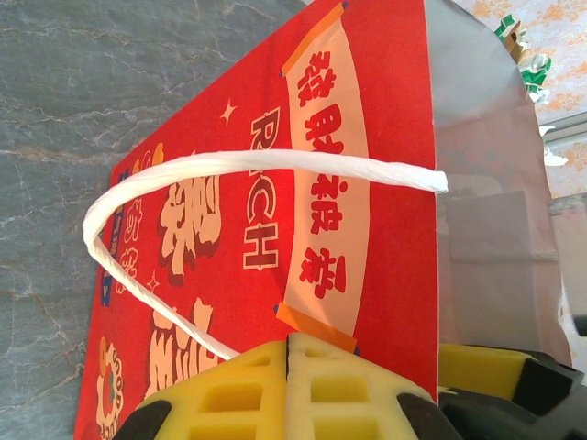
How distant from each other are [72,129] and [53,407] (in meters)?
0.207

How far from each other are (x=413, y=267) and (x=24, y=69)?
31.9 cm

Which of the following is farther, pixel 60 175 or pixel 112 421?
pixel 60 175

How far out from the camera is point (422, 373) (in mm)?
81

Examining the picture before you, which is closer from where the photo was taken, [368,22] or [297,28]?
[368,22]

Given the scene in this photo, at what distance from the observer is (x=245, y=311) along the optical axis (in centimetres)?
13.2

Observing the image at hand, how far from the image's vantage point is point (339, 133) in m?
0.111

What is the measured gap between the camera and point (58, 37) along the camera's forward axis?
0.287 meters

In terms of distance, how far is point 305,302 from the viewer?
111mm

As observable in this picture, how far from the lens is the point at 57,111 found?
0.279 metres

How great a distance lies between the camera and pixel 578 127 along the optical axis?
660 millimetres

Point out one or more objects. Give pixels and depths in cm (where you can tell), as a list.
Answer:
- bag [248, 228]: 14.0 cm
- white cord handle [229, 165]

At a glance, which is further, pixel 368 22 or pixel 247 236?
pixel 247 236

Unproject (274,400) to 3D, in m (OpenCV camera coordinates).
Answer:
(-0.002, 0.031, 0.062)

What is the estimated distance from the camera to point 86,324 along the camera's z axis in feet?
0.891

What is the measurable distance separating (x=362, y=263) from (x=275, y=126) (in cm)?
6.5

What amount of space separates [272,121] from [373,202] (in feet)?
0.193

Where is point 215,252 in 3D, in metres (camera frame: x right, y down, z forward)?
(-0.032, 0.014, 0.155)
